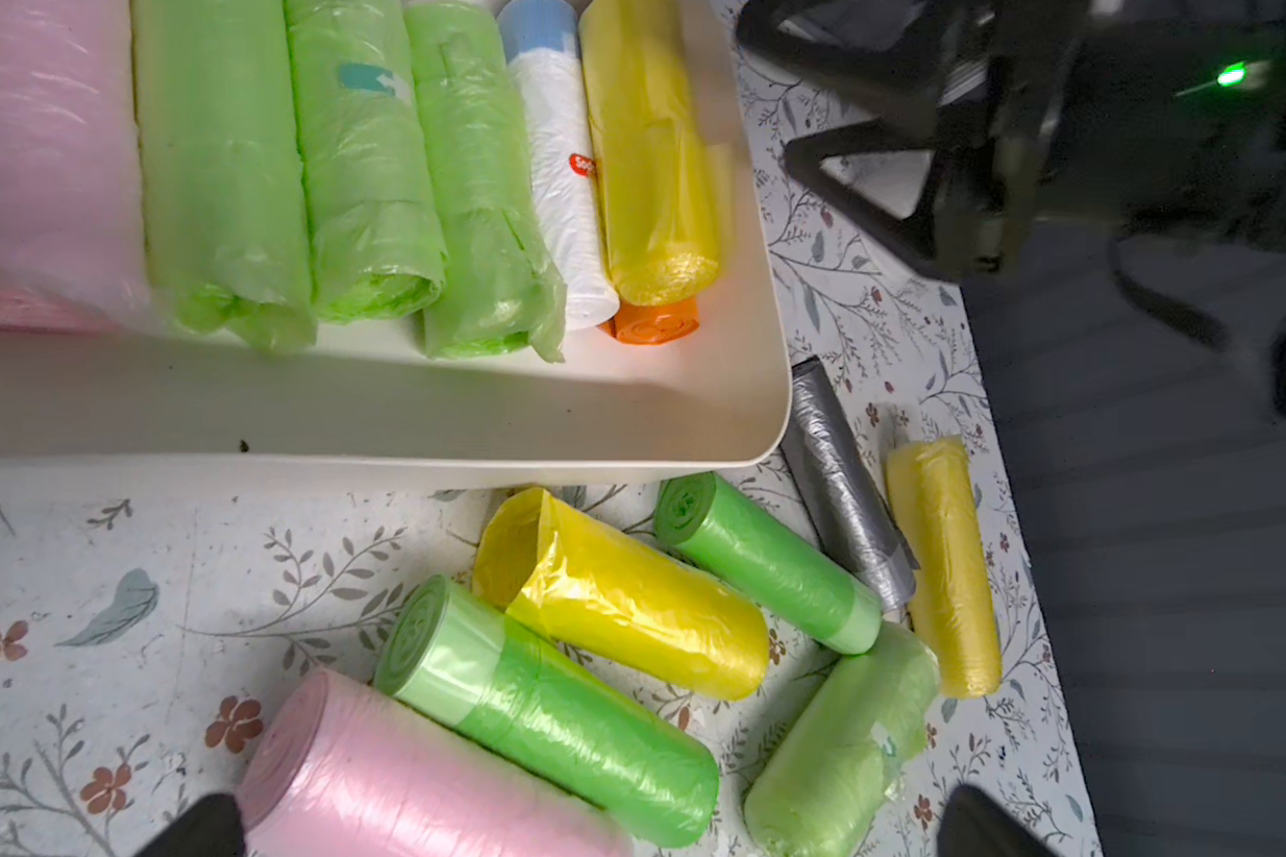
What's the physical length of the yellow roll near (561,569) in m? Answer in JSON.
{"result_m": 0.142}
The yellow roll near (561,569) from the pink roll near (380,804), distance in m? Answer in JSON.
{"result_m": 0.094}
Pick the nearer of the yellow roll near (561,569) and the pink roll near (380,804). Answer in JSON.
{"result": "pink roll"}
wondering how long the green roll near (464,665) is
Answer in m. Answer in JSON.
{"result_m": 0.147}
